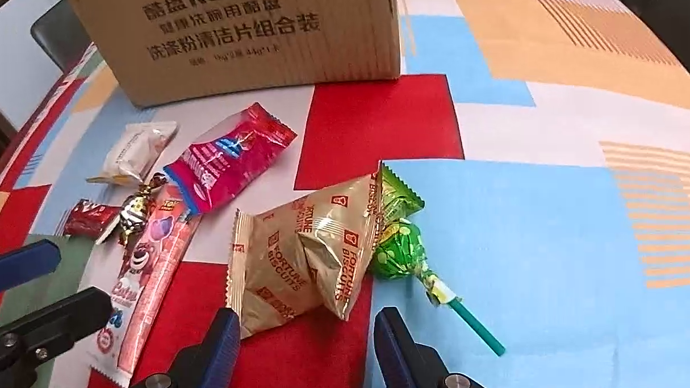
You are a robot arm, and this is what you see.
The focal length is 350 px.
**Question:** If you stood facing the lens, would the red snack packet near (243, 144) be on your right compared to the green snack near (401, 255)?
**Answer:** yes

**Question:** If the photo were rotated 180 degrees, which side of the red snack packet near (243, 144) would the green snack near (401, 255) be on, left or right?
**Answer:** left

